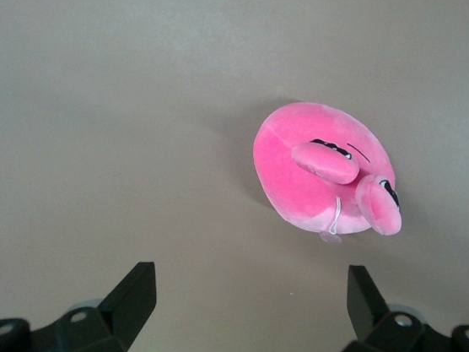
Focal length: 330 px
> Sweeping left in the camera image, does the gripper travel toward or away from the bulging black eye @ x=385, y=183?
away from
> To line up the gripper with the bulging black eye, which way, right or left, should the bulging black eye be moved in the camera's view?
left
> To protect a centred gripper from the pink toy, on which side should a bumper pad go, right or left?
right
